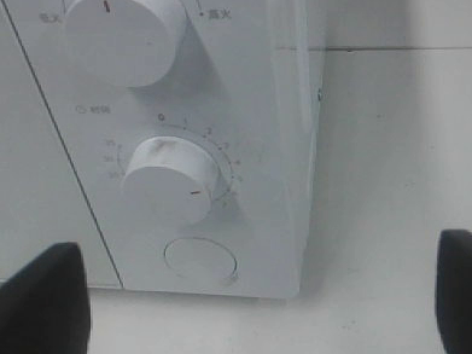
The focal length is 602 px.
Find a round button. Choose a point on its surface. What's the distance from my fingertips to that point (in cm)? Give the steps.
Where the fingertips would meet: pixel (253, 277), depth: about 12.0 cm
Round button: pixel (199, 258), depth: about 28.3 cm
Ahead = object depth - fingertip depth = 28.3 - 12.0 = 16.3 cm
Right of the fingertips: about -2.5 cm
Down from the fingertips: about 3.4 cm
Total distance = sqrt(ahead^2 + right^2 + down^2) = sqrt(16.3^2 + (-2.5)^2 + 3.4^2) = 16.8 cm
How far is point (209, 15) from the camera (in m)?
0.199
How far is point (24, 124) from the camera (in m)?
0.247
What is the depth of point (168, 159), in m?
0.230
